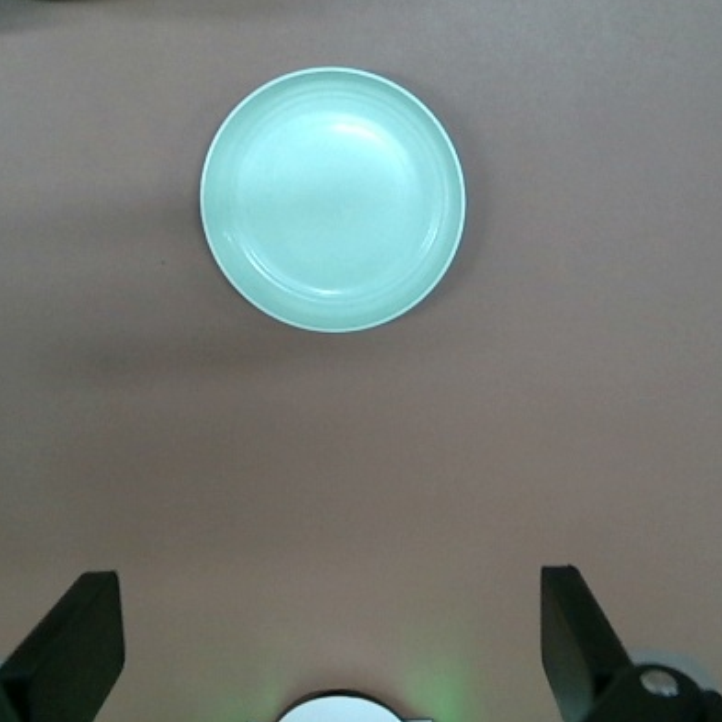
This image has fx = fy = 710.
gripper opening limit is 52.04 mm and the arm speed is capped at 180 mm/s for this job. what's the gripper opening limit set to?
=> the gripper opening limit is set to 52.04 mm.
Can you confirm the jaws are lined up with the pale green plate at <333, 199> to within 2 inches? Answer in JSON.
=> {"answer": false}
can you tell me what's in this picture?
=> a round, pale green plate sits on a plain brownish surface, with two dark gripper fingers and part of a white round thing at the bottom edge.
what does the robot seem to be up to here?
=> it looks like the open gripper is over a table, maybe about to pick up a plate.
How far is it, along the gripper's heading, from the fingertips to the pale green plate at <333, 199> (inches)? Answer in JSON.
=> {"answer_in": 15.7}
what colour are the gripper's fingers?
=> black
